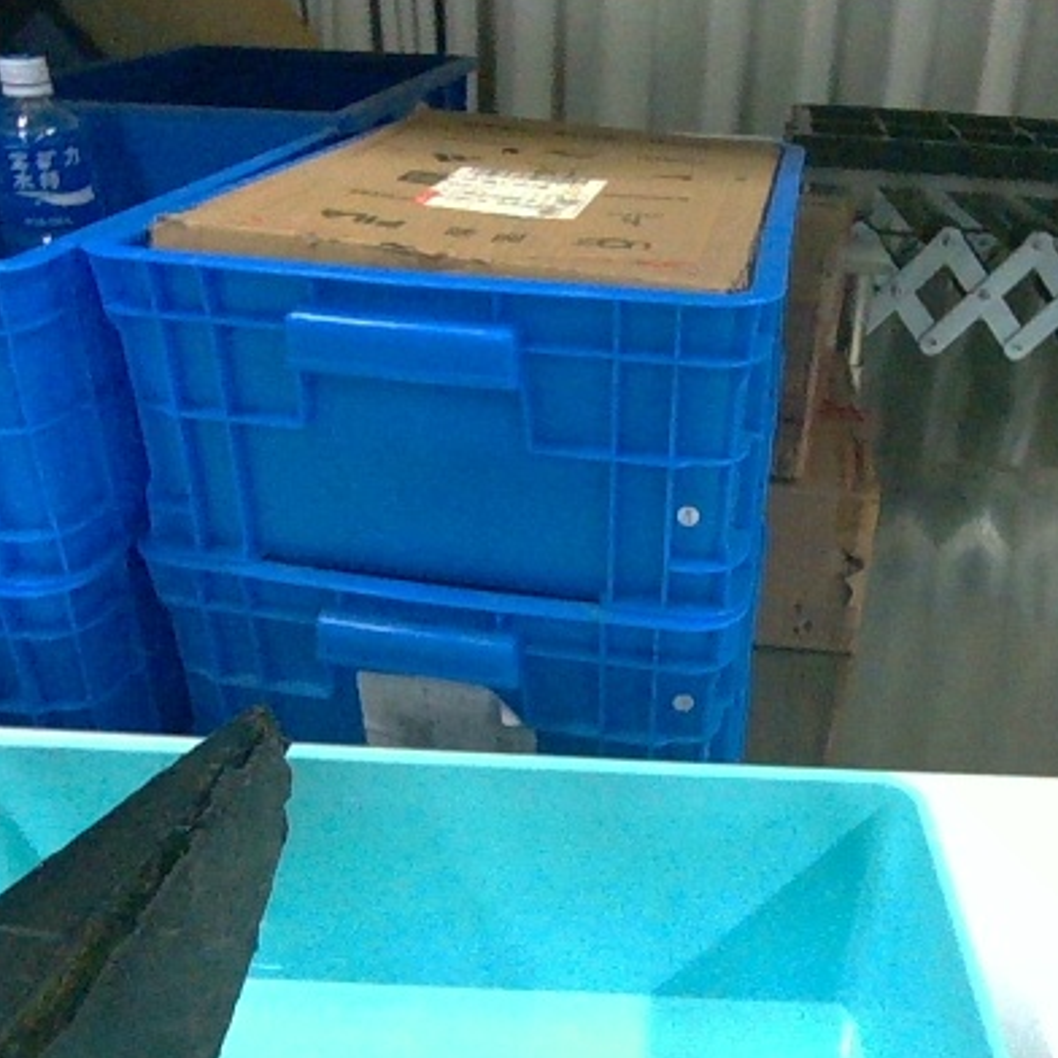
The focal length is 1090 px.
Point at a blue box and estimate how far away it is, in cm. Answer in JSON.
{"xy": [419, 427], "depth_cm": 49.4}
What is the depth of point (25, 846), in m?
0.359
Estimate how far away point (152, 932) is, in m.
0.076
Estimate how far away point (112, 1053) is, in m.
0.073
